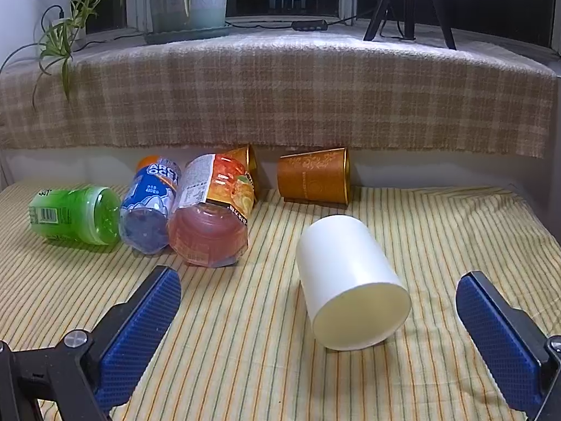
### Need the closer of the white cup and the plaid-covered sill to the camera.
The white cup.

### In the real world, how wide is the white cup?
6.7 cm.

